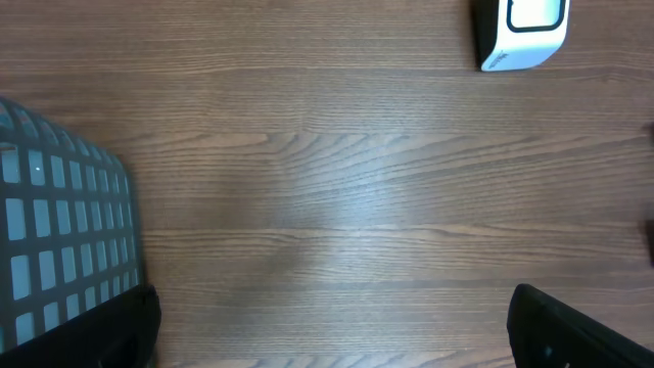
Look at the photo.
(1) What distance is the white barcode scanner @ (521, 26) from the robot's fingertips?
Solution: It's 17.3 in.
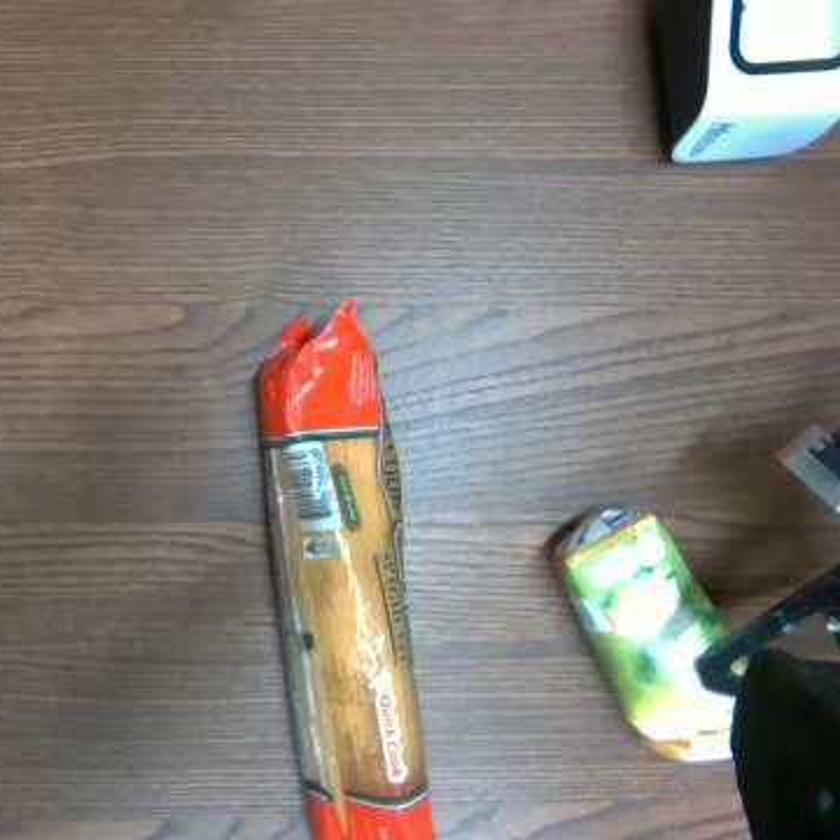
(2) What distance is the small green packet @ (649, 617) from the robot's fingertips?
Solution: It's 13.6 in.
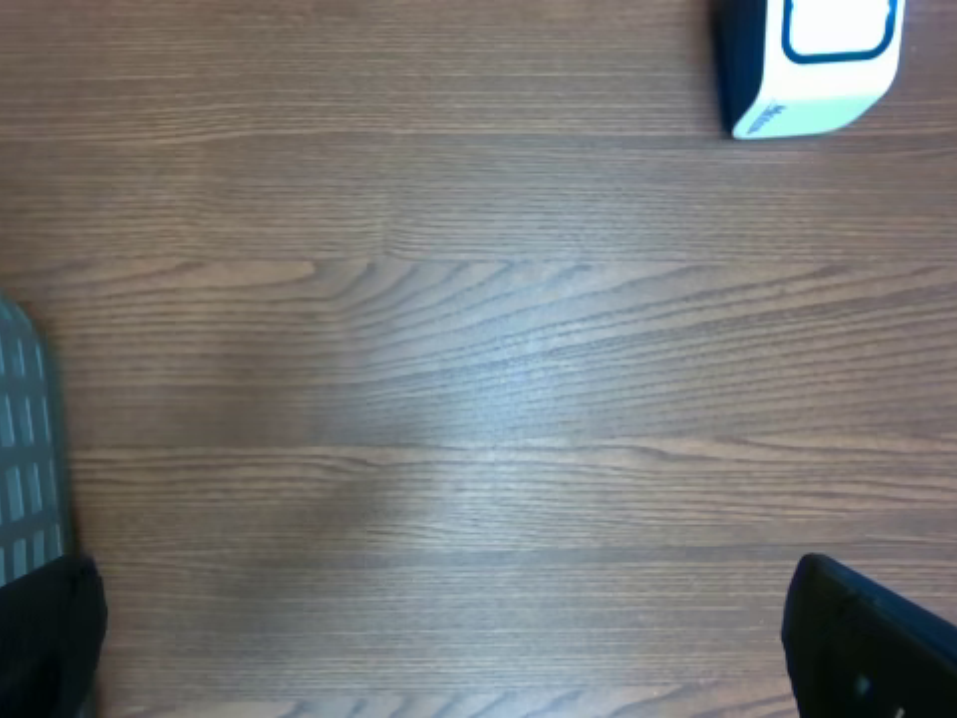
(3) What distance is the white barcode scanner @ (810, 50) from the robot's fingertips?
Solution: It's 17.3 in.
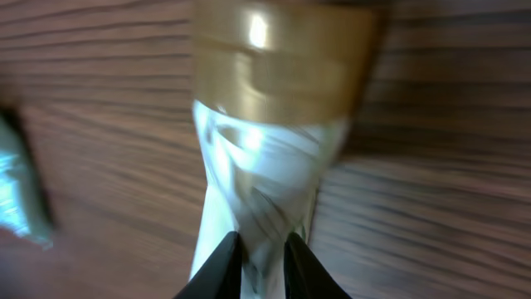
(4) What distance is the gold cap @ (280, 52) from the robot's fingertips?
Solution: It's 2.7 in.
